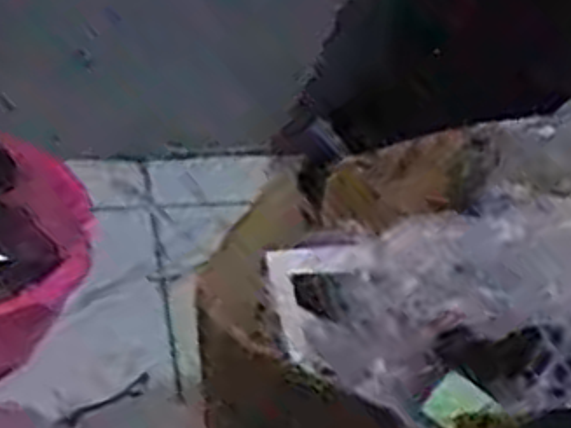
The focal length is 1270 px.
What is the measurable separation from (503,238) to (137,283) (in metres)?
0.43

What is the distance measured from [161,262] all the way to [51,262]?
17.8 centimetres

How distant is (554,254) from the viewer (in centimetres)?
67.3

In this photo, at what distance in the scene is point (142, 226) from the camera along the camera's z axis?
105.8 cm

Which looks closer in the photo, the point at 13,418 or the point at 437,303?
the point at 437,303

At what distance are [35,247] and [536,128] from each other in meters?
0.35

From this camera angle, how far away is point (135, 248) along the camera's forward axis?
1.04m

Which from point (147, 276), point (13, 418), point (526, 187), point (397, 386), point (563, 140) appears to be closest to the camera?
point (397, 386)

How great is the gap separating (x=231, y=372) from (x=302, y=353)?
0.185 feet

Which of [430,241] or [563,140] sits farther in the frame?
[563,140]

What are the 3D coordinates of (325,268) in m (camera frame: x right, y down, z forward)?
(0.023, 0.031, 0.716)

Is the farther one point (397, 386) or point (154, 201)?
point (154, 201)

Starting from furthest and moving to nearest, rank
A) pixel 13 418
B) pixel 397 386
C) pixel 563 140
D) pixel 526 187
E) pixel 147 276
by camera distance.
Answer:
1. pixel 147 276
2. pixel 13 418
3. pixel 563 140
4. pixel 526 187
5. pixel 397 386

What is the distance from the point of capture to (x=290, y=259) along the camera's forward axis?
0.71m

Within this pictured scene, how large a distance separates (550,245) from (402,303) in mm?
84

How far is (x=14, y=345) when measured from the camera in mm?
907

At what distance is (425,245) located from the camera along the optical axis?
682mm

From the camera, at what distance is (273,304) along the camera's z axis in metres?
0.69

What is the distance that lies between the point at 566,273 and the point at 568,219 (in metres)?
0.04

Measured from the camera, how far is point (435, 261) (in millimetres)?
678

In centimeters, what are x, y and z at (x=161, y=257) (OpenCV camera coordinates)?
(-10.3, 3.6, 104.9)

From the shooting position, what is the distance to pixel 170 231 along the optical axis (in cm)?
105.0

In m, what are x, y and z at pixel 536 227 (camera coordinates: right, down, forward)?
(0.133, 0.008, 0.680)
